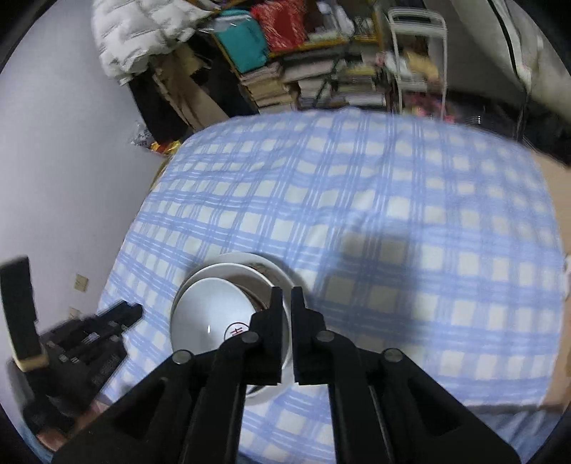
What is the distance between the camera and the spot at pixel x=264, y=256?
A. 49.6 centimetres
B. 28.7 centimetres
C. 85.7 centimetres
B
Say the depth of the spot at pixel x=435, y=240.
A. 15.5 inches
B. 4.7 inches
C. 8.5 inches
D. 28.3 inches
C
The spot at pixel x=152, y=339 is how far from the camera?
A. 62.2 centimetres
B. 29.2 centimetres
B
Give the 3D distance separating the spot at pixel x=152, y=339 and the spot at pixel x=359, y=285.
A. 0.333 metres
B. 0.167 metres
A
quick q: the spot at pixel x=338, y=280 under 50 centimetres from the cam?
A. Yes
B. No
A
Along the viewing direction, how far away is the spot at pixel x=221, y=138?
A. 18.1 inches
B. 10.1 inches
A
